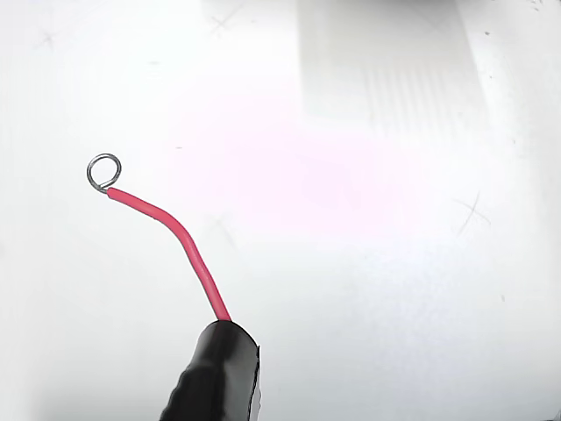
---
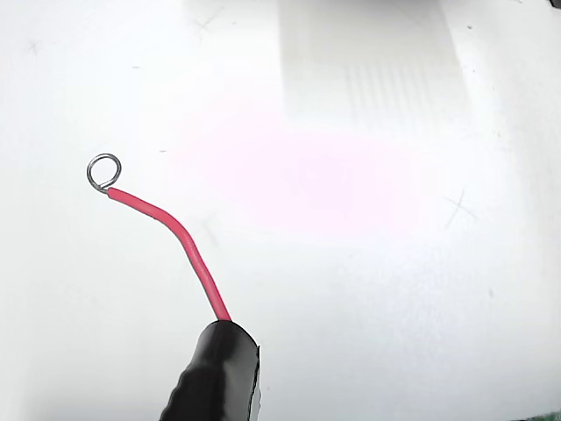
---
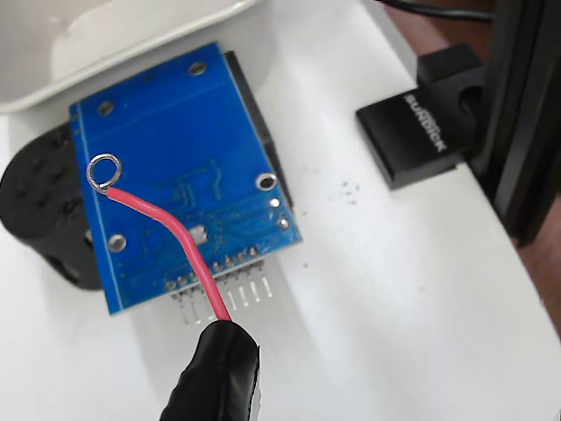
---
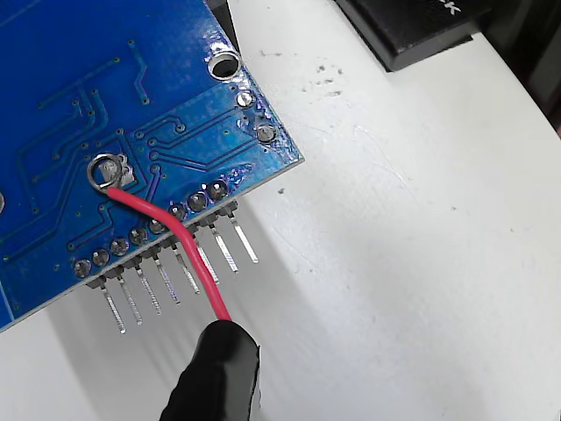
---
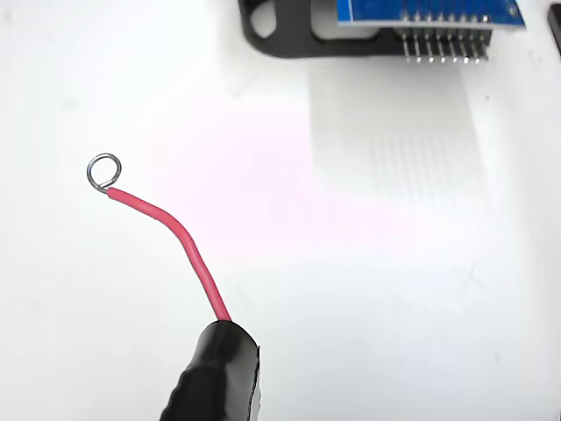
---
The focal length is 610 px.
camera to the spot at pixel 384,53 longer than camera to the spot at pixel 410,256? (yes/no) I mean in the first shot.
yes
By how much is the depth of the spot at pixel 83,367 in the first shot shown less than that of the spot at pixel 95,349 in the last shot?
3.9 cm
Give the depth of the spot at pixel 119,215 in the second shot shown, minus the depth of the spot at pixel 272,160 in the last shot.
-5.1 cm
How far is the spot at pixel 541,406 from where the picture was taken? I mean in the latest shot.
24.2 cm
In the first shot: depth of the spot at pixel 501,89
28.2 cm
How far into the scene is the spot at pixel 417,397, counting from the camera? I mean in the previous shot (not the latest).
18.8 cm
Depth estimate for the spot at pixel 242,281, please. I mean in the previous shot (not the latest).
20.2 cm
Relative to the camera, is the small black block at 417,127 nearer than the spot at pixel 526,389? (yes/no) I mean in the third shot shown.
no
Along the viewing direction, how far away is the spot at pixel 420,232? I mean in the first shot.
25.3 cm
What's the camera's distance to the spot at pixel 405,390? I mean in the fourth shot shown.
18.9 cm
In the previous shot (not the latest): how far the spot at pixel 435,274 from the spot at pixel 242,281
6.5 cm
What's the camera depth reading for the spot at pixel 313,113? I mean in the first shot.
27.9 cm
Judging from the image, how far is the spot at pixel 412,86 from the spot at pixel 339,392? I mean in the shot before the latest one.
11.4 cm
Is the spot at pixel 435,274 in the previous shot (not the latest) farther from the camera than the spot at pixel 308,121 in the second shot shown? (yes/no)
no
